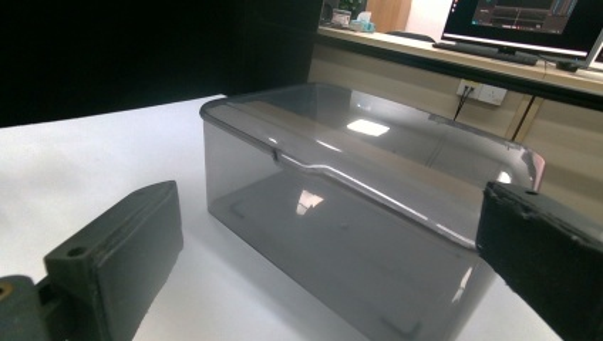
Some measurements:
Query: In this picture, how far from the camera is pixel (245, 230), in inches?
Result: ~10 in.
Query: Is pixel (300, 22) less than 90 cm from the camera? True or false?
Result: False.
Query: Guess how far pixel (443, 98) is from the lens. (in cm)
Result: ~134 cm.
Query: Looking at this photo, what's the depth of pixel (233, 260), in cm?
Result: ~24 cm.
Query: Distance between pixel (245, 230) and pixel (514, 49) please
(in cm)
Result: ~169 cm.
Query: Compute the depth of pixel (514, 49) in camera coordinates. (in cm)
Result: ~143 cm.
